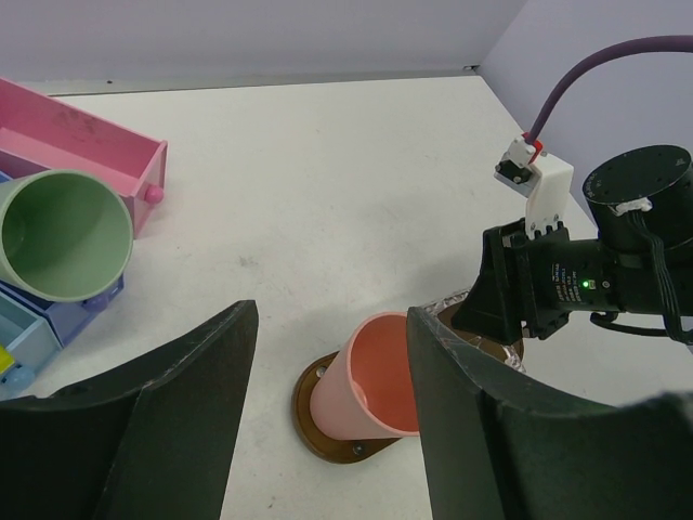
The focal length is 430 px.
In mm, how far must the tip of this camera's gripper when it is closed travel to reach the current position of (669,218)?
222

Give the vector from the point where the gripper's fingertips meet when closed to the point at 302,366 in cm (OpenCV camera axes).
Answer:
(-3.7, 8.7, 28.4)

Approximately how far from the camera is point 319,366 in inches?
16.21

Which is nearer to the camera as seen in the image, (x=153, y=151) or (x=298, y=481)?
(x=298, y=481)

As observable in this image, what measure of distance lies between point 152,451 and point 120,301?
370 millimetres

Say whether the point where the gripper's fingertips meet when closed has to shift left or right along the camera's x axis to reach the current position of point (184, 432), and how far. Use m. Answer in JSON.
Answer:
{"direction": "left", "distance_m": 0.028}

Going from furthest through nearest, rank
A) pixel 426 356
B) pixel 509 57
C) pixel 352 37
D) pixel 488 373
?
pixel 509 57
pixel 352 37
pixel 426 356
pixel 488 373

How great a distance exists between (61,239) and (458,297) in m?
0.346

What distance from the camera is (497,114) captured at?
812 millimetres

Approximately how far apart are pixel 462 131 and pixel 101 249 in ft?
2.017

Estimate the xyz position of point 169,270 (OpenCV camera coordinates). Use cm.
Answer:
(-17.7, 0.6, 42.9)

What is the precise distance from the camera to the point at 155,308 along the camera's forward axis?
1.335ft

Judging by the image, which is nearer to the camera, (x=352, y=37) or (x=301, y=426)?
(x=301, y=426)

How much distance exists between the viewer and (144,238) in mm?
435

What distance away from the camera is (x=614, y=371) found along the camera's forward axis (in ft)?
1.956

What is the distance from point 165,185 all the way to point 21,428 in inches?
18.52

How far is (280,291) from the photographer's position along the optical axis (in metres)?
0.464

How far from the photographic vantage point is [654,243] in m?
0.253

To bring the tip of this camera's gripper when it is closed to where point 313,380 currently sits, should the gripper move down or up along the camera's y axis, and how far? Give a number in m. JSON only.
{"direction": "down", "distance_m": 0.092}

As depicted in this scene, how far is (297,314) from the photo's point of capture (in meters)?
0.459

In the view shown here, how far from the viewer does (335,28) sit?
633 mm

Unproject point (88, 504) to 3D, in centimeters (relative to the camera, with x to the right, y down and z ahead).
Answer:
(-3.7, 3.5, 6.1)

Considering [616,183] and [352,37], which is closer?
[616,183]

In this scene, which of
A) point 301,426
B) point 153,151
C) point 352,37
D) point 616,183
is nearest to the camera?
point 616,183

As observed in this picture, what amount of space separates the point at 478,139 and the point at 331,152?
11.83 inches

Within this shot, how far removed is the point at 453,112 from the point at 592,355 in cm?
46.0

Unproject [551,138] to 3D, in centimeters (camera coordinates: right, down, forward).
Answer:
(40.1, -24.5, 81.6)
